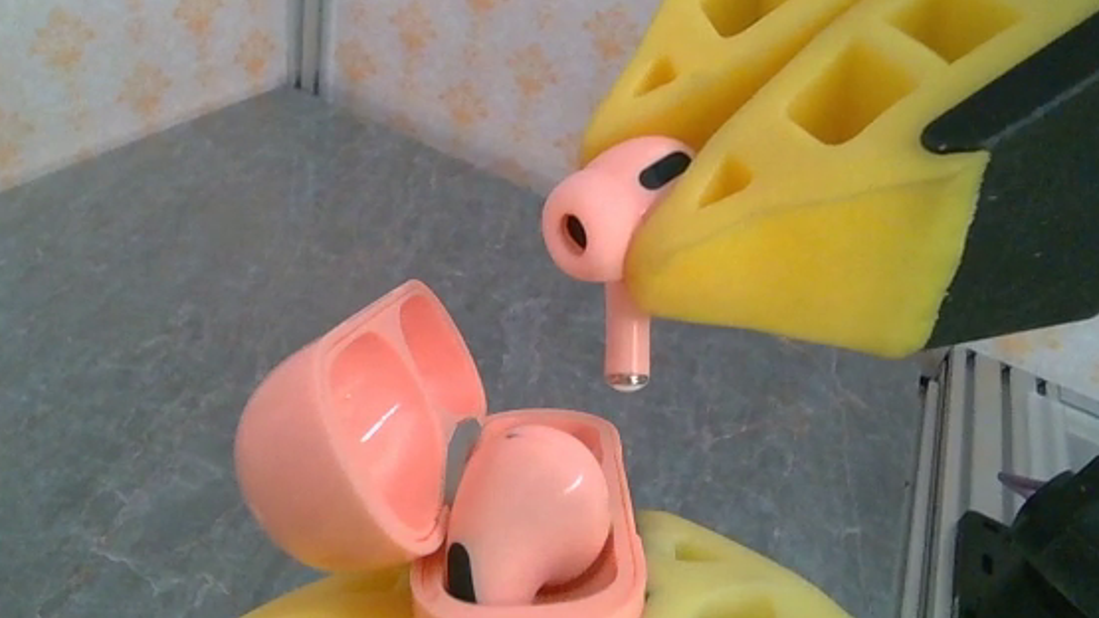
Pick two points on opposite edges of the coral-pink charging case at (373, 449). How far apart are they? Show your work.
True size ≈ 2.1 cm
Endpoints: (308, 345), (435, 549)
Size in the image = √((435 − 308)² + (549 − 345)²) = 240 px
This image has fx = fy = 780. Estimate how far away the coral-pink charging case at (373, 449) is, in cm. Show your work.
Distance from the camera = focal length × true size / size in the image = 780 × 2.1 / 240 = 6.8 cm
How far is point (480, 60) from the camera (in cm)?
79.7
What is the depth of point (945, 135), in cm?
7.4
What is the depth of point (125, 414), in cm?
46.5
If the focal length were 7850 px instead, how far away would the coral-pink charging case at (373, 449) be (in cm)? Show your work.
Distance from the camera = focal length × true size / size in the image = 7850 × 2.1 / 240 = 68.7 cm
